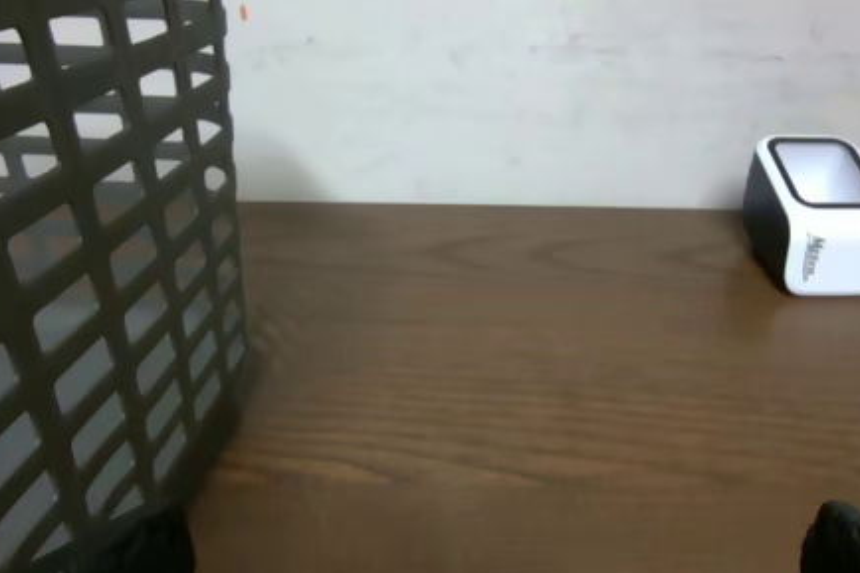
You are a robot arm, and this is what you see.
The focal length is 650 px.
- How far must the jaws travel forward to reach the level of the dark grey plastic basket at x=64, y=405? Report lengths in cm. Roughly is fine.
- Looks like 10 cm.
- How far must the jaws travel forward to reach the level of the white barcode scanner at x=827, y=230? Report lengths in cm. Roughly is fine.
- Looks like 37 cm.
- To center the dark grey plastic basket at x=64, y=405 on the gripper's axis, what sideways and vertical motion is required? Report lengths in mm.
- The gripper should go 139 mm to the left and 47 mm down.
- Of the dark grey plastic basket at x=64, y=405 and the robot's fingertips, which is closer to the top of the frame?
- The dark grey plastic basket at x=64, y=405 is closer to the top edge than the robot's fingertips.
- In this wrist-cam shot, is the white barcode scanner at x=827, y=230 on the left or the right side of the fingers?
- Right, judging by the image.
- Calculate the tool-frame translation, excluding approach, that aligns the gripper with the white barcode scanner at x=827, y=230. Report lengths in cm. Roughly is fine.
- The sideways and vertical offset from the gripper's axis to the white barcode scanner at x=827, y=230 is 24 cm to the right and 8 cm down.
